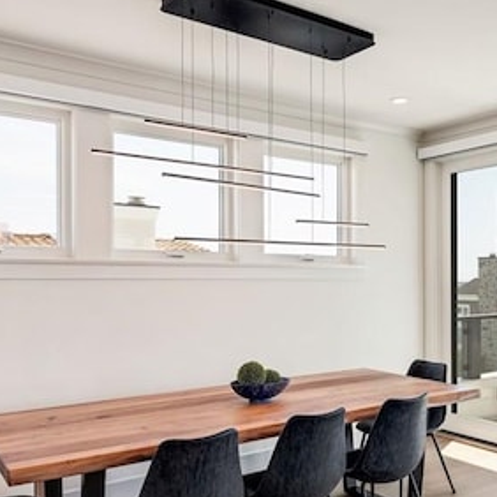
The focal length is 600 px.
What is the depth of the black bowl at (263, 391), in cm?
300.0
